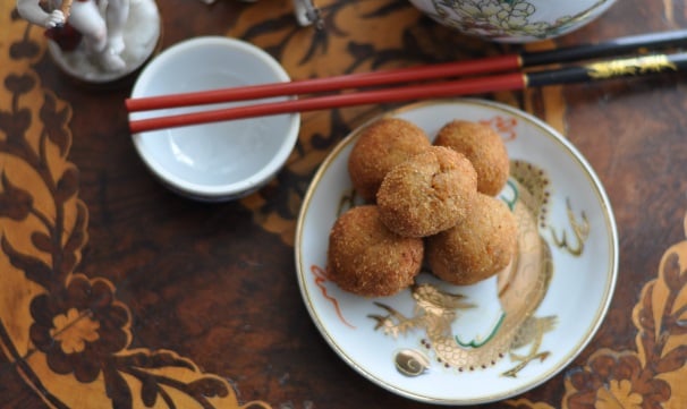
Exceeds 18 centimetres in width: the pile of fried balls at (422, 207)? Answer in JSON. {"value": false}
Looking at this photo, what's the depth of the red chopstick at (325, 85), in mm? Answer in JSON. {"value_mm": 433}
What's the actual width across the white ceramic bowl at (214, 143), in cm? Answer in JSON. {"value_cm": 6.7}
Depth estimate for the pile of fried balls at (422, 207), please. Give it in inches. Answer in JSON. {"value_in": 15.5}
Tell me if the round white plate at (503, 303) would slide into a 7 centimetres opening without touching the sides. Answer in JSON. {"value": false}
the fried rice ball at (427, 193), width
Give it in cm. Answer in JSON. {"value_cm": 3.8}
